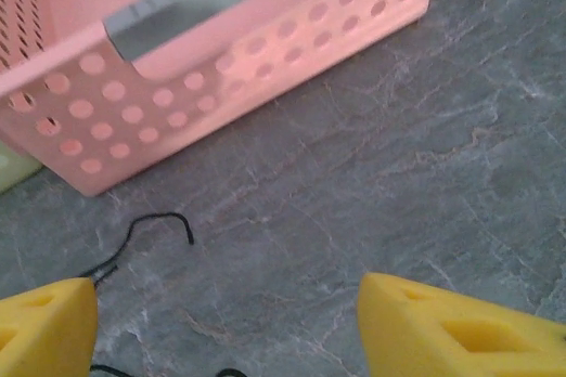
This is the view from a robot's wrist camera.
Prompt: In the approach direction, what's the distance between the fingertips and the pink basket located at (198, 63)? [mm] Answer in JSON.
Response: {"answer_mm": 94}

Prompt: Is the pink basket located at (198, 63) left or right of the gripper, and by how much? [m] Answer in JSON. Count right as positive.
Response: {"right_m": -0.010}

